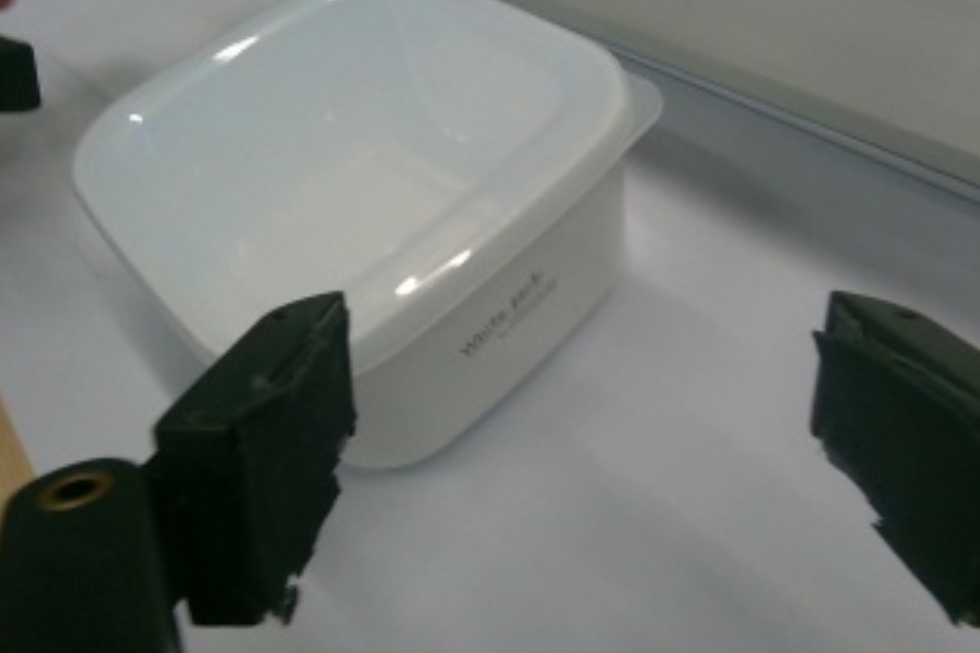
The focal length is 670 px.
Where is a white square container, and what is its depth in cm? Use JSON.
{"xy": [366, 109], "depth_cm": 16.7}
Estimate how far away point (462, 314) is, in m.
0.150
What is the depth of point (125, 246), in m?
0.150
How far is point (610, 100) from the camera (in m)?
0.152
